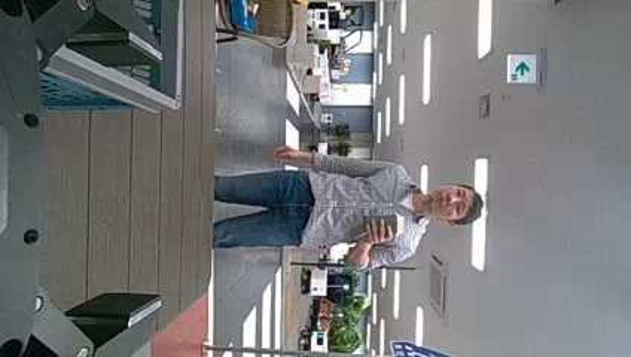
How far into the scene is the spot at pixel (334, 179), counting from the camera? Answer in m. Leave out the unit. 1.60
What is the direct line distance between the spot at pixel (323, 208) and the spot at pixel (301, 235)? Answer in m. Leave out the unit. 0.18
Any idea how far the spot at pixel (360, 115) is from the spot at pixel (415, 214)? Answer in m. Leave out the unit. 8.37
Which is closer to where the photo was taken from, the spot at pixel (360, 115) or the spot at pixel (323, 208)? spot at pixel (323, 208)
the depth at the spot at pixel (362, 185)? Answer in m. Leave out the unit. 1.58
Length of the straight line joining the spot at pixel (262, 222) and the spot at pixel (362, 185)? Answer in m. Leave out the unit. 0.53
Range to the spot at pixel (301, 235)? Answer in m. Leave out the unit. 1.58
